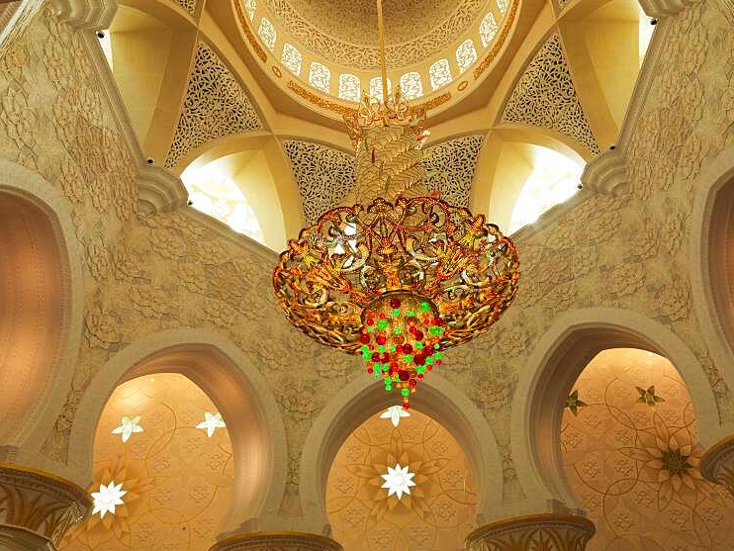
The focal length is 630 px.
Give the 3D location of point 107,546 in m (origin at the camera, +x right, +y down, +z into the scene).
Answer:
(-3.60, 3.77, 9.27)

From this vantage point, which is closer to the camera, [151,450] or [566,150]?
[566,150]

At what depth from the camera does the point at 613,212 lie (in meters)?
7.24

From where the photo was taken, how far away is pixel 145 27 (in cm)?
778

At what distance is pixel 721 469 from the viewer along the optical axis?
17.8ft

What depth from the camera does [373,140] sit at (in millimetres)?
5387

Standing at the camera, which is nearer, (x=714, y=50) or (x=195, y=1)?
(x=714, y=50)

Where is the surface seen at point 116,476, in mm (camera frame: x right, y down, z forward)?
(-3634, 2917, 9633)

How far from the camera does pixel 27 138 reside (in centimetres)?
567

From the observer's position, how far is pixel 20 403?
591cm

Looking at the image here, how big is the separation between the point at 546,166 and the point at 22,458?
7.10 metres

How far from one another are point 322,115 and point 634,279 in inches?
192

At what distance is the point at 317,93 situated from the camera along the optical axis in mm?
9247

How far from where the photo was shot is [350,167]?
30.1ft

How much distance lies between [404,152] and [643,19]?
4539mm

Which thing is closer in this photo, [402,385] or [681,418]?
[402,385]

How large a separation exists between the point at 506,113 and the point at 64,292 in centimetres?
578

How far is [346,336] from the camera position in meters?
4.71

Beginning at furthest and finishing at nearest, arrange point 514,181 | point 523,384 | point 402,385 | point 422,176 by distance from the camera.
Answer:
point 514,181, point 523,384, point 422,176, point 402,385

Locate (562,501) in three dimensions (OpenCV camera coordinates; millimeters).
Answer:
(2060, 2369, 6611)

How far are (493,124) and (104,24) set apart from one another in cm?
492

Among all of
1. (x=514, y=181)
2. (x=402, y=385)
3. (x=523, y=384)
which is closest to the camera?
(x=402, y=385)

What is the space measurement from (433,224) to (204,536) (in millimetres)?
6851
